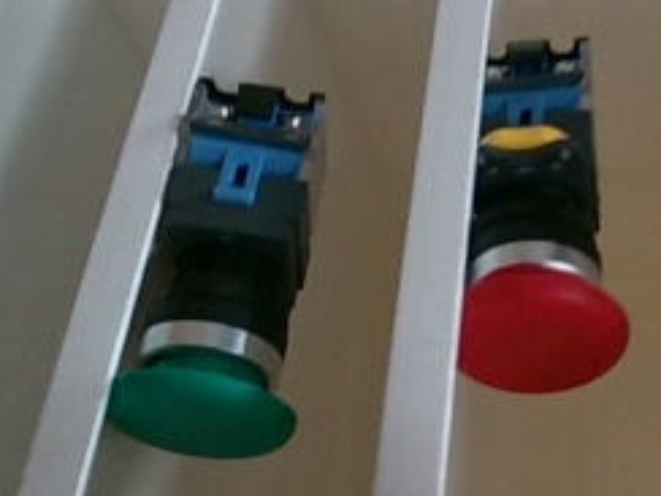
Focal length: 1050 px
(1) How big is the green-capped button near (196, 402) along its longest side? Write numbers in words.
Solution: Three centimetres
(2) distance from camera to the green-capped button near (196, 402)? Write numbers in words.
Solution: Twenty centimetres
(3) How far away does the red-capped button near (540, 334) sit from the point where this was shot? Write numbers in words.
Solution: Twenty-one centimetres
